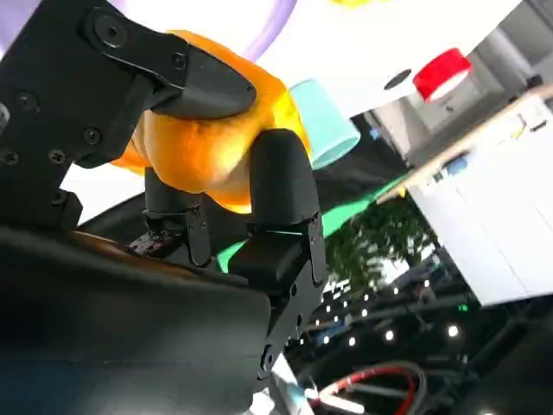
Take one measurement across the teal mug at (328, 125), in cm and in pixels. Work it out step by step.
Actual span ≈ 10.6 cm
Opposite edges: (316, 80), (338, 159)
Span in pixels = √((338 − 316)² + (159 − 80)²) = 82 px
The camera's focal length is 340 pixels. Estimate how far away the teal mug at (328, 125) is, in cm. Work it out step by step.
Depth = focal length × actual span ÷ span in pixels = 340 × 10.6 ÷ 82 = 44.0 cm
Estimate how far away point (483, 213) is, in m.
2.412
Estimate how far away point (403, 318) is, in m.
4.326
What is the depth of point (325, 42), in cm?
37.8
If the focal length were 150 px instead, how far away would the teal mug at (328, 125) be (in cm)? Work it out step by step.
Depth = focal length × actual span ÷ span in pixels = 150 × 10.6 ÷ 82 = 19.4 cm
